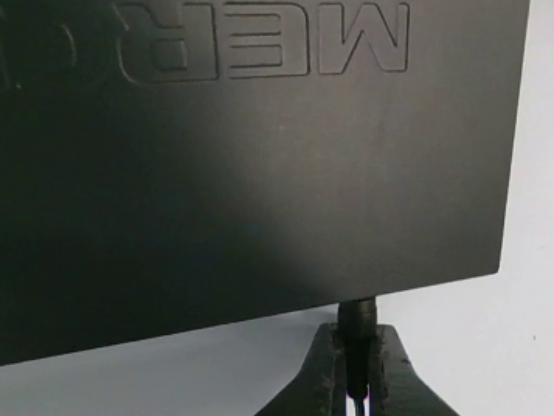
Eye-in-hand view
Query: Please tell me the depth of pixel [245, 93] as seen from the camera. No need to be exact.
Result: 10 cm.
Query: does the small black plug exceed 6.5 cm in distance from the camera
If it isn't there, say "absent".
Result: Yes.
